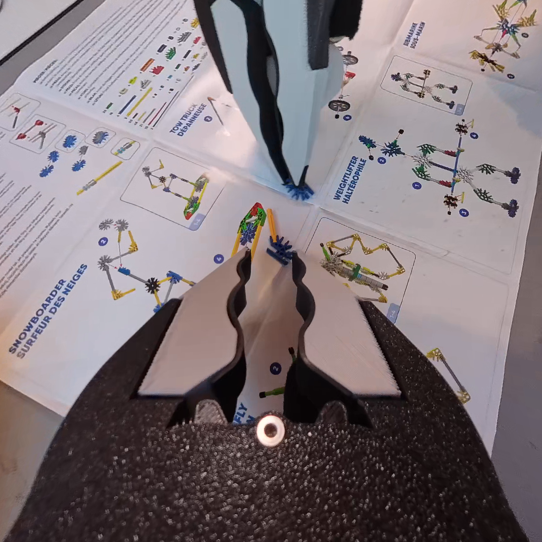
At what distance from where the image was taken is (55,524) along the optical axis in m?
0.04

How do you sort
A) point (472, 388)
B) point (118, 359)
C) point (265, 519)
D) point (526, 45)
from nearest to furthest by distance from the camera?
point (265, 519) → point (118, 359) → point (472, 388) → point (526, 45)

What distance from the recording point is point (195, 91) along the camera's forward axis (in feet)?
0.71

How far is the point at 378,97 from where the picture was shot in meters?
0.21

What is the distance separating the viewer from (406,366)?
69 mm

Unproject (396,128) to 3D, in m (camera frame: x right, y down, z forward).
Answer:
(0.105, -0.118, 0.204)

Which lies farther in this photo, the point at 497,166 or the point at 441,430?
the point at 497,166

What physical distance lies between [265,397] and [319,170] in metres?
0.17

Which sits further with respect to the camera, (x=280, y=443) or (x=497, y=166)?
(x=497, y=166)

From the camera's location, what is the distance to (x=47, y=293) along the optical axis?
161 millimetres

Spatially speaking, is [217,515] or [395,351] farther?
[395,351]

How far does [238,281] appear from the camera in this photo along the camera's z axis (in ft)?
0.34

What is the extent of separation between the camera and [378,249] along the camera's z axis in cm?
16.9

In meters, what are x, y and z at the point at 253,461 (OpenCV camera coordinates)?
(-0.003, 0.038, 0.046)

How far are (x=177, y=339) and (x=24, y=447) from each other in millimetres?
140

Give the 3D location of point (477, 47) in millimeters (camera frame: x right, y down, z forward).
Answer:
(198, -212, 234)

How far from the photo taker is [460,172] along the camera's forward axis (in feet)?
0.62

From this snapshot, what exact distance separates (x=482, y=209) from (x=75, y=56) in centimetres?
37.3

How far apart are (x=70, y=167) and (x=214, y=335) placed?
20.3 cm

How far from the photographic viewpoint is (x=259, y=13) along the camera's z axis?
136mm

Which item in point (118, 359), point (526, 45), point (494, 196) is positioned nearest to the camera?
point (118, 359)

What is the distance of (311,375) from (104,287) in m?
0.15

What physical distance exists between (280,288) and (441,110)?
0.21 metres
